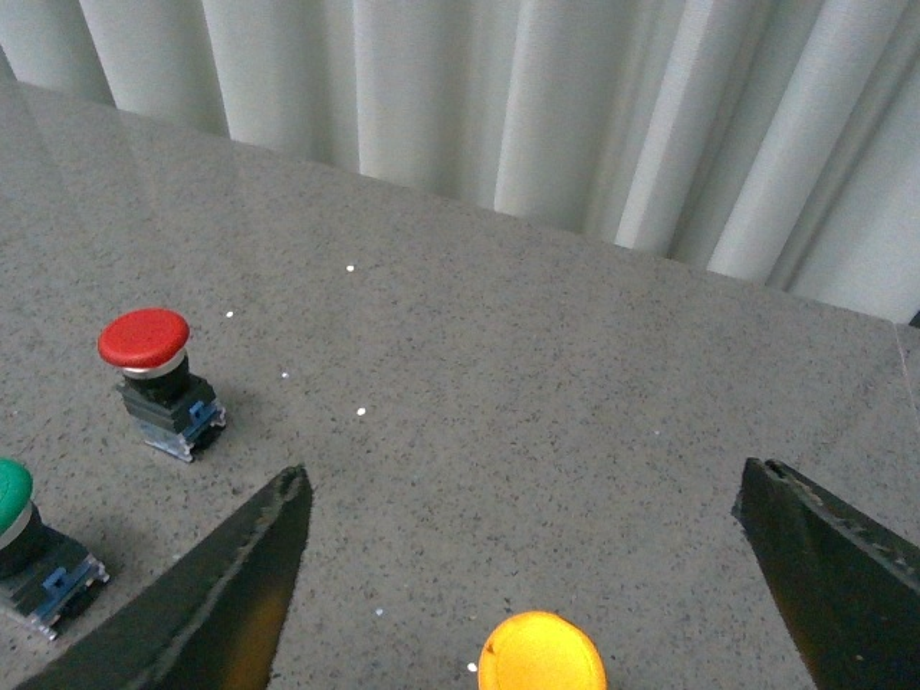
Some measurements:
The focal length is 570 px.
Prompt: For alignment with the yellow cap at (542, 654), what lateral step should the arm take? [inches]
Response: right by 0.7 inches

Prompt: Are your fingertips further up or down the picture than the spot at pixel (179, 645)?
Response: up

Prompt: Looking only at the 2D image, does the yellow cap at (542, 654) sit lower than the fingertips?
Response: yes

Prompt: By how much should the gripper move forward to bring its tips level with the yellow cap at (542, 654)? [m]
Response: about 0.029 metres

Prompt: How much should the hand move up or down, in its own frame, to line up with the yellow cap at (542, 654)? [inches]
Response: down by 3.9 inches

